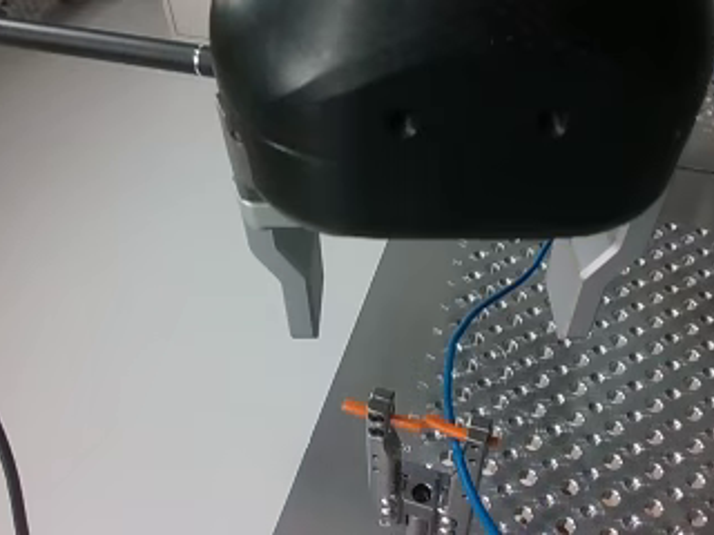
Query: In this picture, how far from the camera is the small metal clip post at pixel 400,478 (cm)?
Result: Roughly 20 centimeters.
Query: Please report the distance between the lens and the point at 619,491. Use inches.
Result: Roughly 13 inches.
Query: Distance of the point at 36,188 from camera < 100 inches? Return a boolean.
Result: True
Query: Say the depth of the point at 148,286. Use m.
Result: Roughly 1.36 meters.
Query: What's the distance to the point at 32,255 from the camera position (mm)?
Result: Roughly 1427 millimeters.
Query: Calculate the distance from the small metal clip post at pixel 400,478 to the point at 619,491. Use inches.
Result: Roughly 7 inches.
